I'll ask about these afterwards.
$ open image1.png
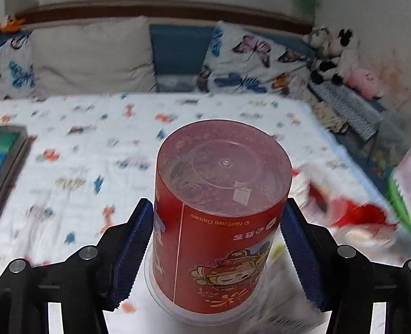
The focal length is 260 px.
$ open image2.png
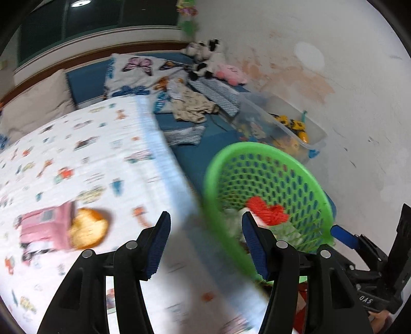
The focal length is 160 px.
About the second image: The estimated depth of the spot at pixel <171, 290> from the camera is 13.8 centimeters.
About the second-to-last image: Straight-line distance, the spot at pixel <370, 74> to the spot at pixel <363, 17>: 37.6 centimeters.
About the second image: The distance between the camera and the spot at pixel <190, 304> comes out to 13.0 centimeters.
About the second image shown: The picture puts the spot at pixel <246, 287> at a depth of 14.8 centimeters.
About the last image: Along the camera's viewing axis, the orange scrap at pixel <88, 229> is 14.4 centimeters out.
